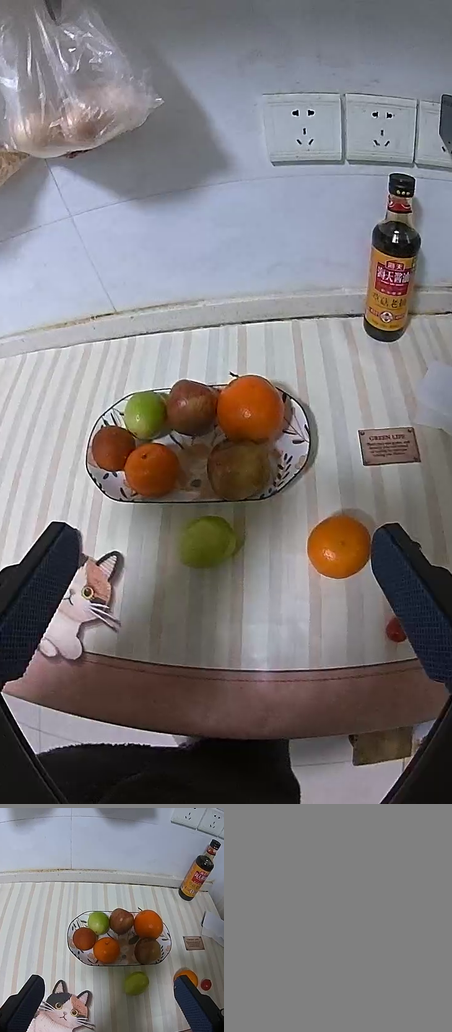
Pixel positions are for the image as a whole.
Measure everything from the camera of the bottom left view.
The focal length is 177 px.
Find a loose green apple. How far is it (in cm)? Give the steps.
Pixel: (136, 983)
Opposite edges: (123, 983), (148, 983)
Span in pixels = 148 - 123 = 25 px
Actual span: about 5.6 cm
Distance from the camera = focal length * actual span / span in pixels = 177 * 5.6 / 25 = 39.6 cm
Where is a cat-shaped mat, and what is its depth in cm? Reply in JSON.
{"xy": [58, 1019], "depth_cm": 34.4}
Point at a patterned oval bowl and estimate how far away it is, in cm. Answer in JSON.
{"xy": [167, 950], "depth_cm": 44.4}
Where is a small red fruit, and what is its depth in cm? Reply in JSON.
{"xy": [206, 984], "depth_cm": 41.1}
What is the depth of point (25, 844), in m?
0.424
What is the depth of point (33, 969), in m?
0.396
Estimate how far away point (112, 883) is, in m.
0.579
